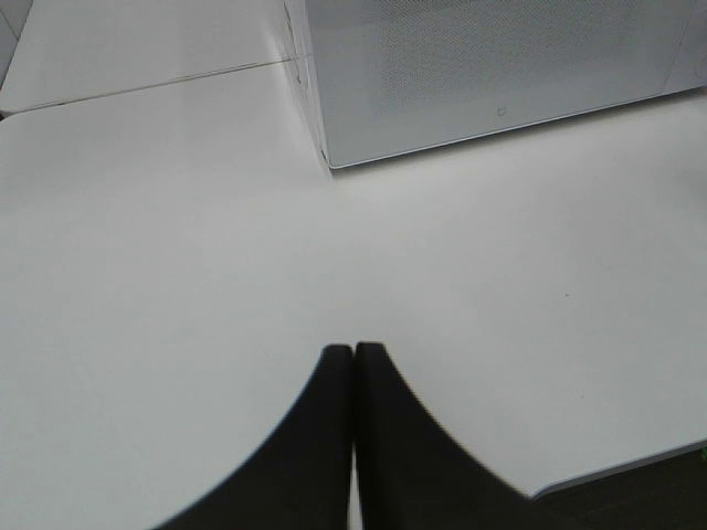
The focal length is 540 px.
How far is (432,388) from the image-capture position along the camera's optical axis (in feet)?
1.265

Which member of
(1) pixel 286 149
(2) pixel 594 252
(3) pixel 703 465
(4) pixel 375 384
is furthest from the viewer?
(1) pixel 286 149

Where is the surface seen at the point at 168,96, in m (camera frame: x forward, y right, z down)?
(0.688, -0.230, -0.181)

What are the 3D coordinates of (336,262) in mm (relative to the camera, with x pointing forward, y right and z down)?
(475, -13, 19)

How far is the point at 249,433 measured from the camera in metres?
0.376

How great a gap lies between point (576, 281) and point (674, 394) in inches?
4.16

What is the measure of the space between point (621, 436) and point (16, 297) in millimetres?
490

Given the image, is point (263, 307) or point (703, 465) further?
point (263, 307)

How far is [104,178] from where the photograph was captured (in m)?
0.587

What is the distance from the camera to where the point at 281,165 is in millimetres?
574

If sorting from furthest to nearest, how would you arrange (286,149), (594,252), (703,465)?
(286,149), (594,252), (703,465)

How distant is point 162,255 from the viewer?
1.640 ft

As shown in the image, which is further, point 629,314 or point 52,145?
point 52,145

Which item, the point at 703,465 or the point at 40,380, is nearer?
the point at 703,465

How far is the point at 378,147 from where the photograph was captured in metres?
0.527

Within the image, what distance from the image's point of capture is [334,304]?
1.454 ft

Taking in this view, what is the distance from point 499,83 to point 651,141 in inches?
6.65

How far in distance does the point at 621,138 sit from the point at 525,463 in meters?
0.353

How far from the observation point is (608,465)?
341mm

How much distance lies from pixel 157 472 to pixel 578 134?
48.6 cm

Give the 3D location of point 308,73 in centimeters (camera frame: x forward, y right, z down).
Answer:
(47.6, -3.7, -14.6)

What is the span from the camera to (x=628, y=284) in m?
0.430

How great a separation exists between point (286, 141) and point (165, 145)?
0.460 feet
